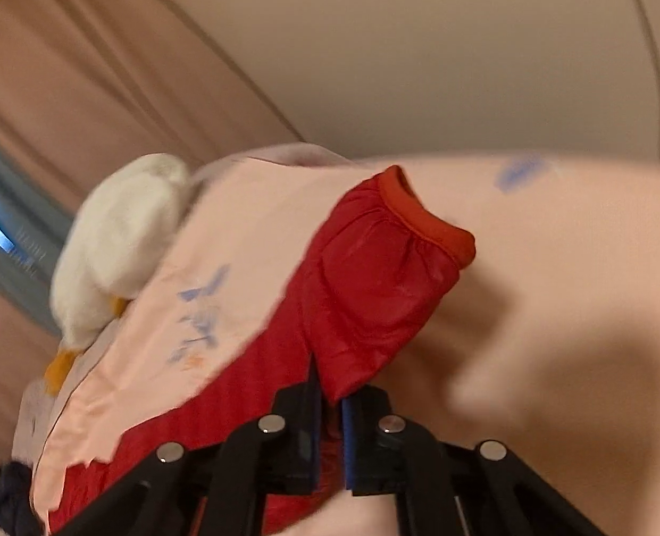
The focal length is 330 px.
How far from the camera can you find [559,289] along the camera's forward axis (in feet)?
0.42

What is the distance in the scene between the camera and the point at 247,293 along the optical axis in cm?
34.3

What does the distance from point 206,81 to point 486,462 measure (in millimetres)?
1368

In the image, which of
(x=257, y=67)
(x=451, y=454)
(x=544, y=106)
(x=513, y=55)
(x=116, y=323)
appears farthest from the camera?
(x=257, y=67)

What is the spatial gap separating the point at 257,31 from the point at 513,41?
30.85 inches

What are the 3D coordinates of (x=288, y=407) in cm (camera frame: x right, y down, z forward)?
(-1.2, 4.1, 8.9)

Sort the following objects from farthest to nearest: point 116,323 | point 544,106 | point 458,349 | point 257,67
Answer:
point 257,67, point 116,323, point 544,106, point 458,349

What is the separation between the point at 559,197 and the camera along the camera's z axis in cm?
15.6

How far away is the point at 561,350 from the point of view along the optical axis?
4.39 inches

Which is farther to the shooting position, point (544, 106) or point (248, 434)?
point (544, 106)

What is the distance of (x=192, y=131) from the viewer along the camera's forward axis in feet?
3.60

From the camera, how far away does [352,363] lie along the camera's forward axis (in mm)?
96

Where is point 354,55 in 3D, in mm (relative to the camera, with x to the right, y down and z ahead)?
(61, -531, 690)

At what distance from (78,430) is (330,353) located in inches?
25.60

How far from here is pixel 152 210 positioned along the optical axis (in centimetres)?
53.5

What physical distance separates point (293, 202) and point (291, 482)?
37.8 centimetres

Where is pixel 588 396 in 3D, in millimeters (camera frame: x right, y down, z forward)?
(102, 50, 91)

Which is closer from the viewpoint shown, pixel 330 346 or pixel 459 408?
pixel 330 346

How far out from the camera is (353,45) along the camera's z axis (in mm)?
662

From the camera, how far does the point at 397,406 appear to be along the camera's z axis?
151 millimetres

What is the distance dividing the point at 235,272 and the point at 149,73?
106.9 cm

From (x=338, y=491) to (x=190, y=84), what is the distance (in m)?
1.33

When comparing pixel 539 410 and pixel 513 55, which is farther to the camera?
pixel 513 55
